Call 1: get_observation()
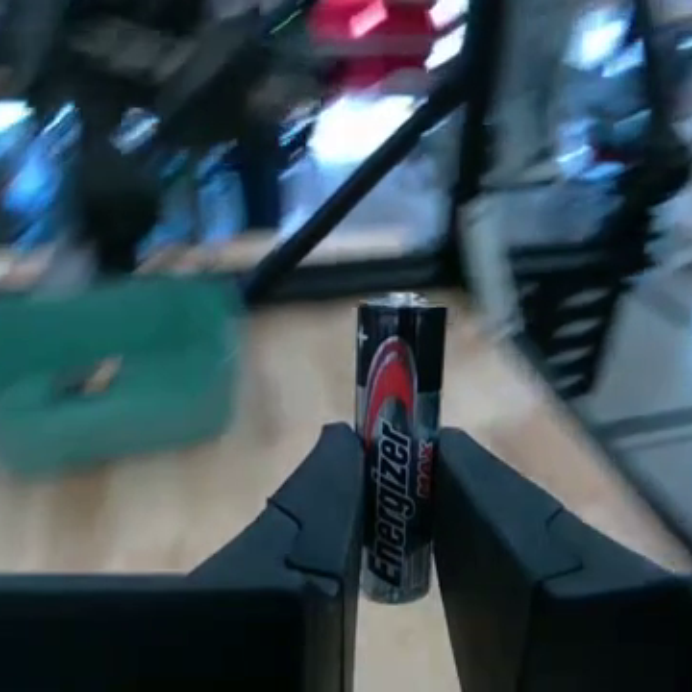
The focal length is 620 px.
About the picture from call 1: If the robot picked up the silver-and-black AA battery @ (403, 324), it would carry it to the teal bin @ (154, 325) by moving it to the left in the frame.
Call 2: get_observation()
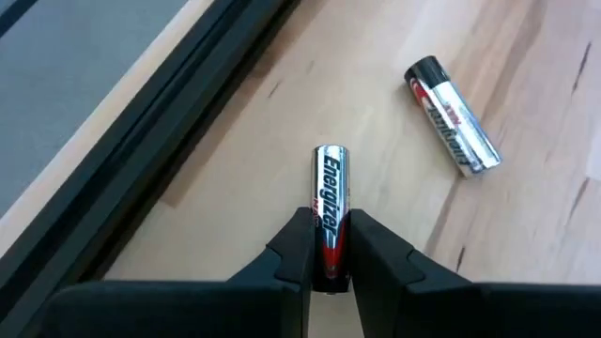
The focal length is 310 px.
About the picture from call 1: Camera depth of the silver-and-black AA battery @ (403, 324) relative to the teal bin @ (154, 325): closer.
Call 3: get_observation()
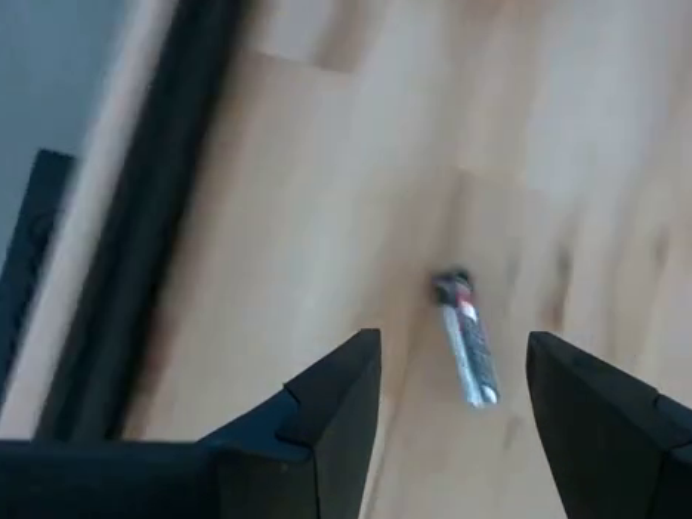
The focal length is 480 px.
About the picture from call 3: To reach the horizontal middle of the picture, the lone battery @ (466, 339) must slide left.
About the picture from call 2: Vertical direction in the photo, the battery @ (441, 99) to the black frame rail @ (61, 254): down.
